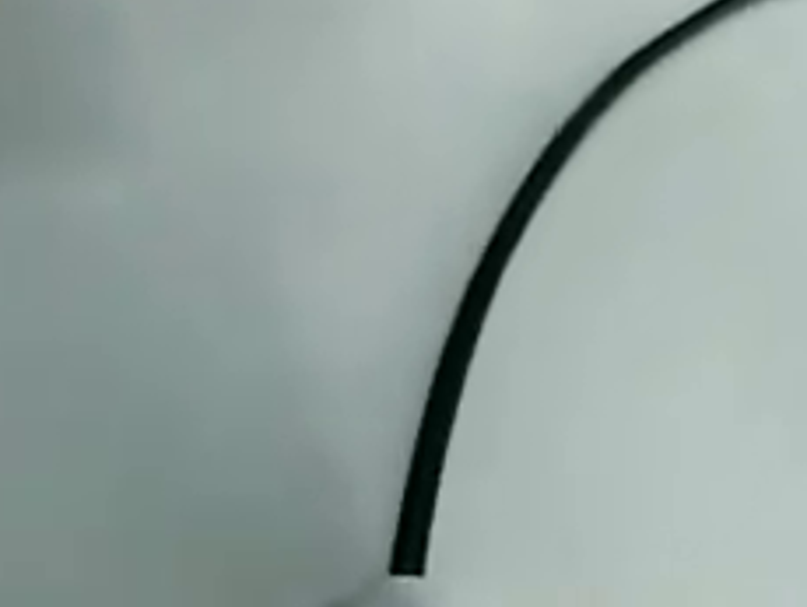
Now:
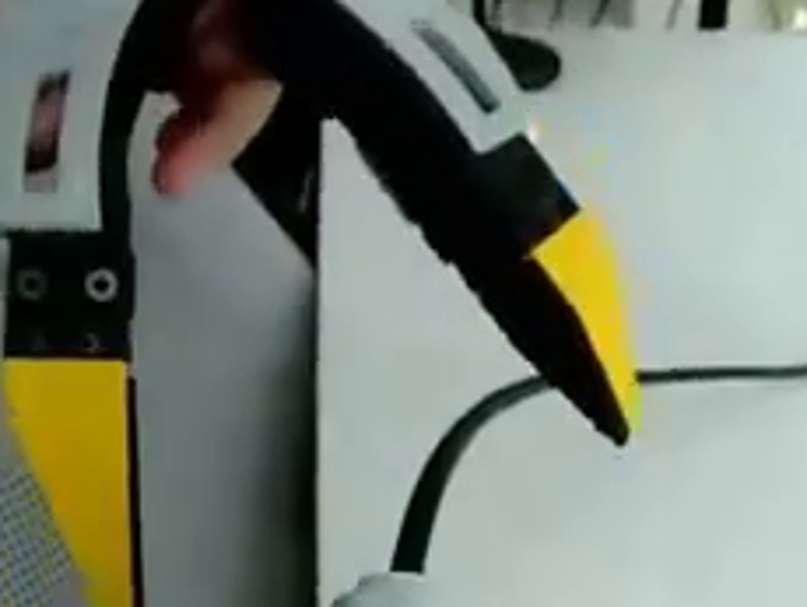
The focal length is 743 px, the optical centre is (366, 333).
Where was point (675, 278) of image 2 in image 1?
[468, 17]
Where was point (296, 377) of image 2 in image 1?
out of view
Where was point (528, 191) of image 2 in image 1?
moved
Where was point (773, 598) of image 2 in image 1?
out of view
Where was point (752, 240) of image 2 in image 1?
out of view
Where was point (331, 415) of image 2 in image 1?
out of view
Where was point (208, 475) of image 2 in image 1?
out of view
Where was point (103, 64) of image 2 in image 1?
moved
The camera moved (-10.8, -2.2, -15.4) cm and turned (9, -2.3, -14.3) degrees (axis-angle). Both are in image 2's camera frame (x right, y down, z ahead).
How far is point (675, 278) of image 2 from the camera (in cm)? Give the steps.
In image 1: (468, 17)
Lens distortion: too large to triangulate
Depth by eye ~ 37.8 cm
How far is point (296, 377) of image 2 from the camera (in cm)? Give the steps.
In image 1: out of view, so can't triangulate
Depth by eye ~ 36.7 cm
